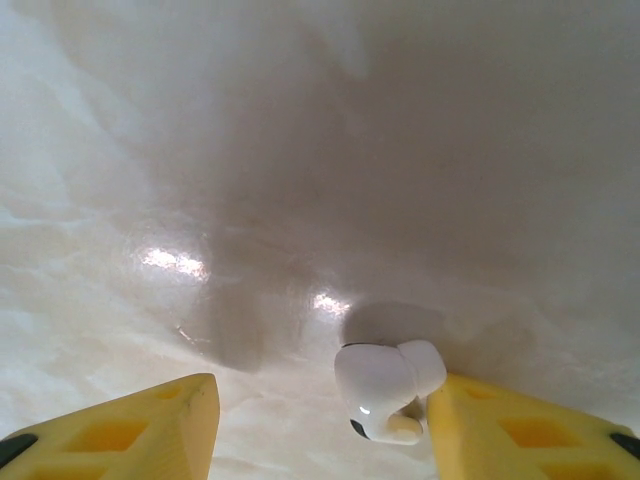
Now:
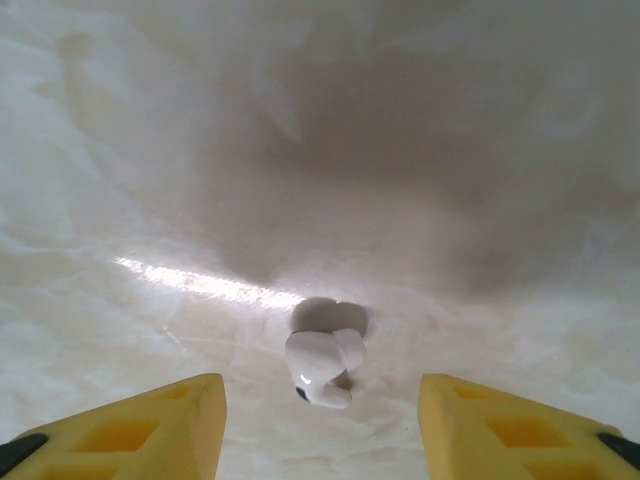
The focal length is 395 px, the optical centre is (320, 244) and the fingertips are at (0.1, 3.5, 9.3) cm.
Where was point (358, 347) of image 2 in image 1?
[433, 365]
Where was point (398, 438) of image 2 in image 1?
out of view
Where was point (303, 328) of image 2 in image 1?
[360, 340]
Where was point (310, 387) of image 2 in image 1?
[370, 419]
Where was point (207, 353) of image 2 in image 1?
[229, 360]
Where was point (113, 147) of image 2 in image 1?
[112, 85]
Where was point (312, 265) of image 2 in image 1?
[373, 253]
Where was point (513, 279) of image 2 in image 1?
out of view
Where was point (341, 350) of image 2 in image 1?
[410, 369]
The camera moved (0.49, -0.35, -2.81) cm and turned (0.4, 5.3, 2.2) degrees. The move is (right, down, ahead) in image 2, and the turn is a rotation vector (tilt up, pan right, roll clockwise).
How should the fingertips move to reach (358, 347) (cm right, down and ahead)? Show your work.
In image 1: (433, 365)
Lens distortion: small
With the camera's turn undone = (433, 365) rotated by (-0.4, -5.3, -2.2) degrees = (399, 362)
Disparity in x = 399 - 358 = 41 px
Pixels from centre = 399 - 320 = 79 px
Depth = (focal length · move right - pixels from centre · move ahead) / disparity = (395 · 0.49 - 79 · (-2.81)) / 41 = (193.55 - (-221.99)) / 41 = 415.54 / 41 = 10.1 cm
Right of the camera = (x - centre x) · depth / focal length = (358 - 320) · 10.1 / 395 = 1.0 cm
Down from the camera = (y - centre y) · depth / focal length = (347 - 244) · 10.1 / 395 = 2.6 cm
From the fingertips = (right, down, depth) - fingertips = (1.0, 2.6, 10.1) - (0.1, 3.5, 9.3) = (0.9, -0.9, 0.8) cm
Is that point where the fingertips would close? maybe
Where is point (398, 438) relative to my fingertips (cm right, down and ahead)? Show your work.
In image 1: out of view, so can't triangulate
Depth by eye ≈ 13.6 cm
Right of the camera = (x - centre x) · depth / focal length = (398 - 320) · 13.6 / 395 = 2.7 cm
Down from the camera = (y - centre y) · depth / focal length = (438 - 244) · 13.6 / 395 = 6.7 cm
From the fingertips = (right, down, depth) - fingertips = (2.7, 6.7, 13.6) - (0.1, 3.5, 9.3) = (2.6, 3.2, 4.3) cm
Is that point where the fingertips would close? no
